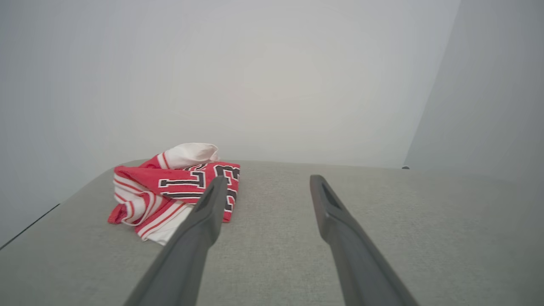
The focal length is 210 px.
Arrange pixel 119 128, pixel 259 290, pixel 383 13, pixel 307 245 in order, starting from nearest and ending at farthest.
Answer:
pixel 259 290 < pixel 307 245 < pixel 383 13 < pixel 119 128

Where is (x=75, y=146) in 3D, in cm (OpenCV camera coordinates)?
(-71.6, -5.2, 71.1)

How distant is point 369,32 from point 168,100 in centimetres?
65.7

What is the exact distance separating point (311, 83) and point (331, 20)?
178 mm

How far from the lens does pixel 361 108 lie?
2.305ft

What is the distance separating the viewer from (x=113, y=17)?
549 mm

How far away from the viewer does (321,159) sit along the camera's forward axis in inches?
30.73

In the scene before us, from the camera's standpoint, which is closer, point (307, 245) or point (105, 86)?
point (307, 245)

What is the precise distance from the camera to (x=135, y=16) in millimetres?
552

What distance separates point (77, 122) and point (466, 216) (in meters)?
1.093

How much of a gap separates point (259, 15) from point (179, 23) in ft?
0.748

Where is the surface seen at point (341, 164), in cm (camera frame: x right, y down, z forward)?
(25.9, 1.2, 79.2)

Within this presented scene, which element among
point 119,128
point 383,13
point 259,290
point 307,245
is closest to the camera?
point 259,290

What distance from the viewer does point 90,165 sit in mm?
747

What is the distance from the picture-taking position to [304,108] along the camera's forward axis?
0.694 metres

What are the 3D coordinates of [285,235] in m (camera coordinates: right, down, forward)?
(0.017, 0.107, 0.299)

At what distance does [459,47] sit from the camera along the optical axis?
2.023 feet

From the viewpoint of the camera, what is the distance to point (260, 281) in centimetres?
23.8

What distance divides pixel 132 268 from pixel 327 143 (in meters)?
0.657

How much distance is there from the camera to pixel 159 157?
1.133ft

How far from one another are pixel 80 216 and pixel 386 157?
2.917ft

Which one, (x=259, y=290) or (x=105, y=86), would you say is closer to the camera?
(x=259, y=290)

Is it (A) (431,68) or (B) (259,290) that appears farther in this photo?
(A) (431,68)
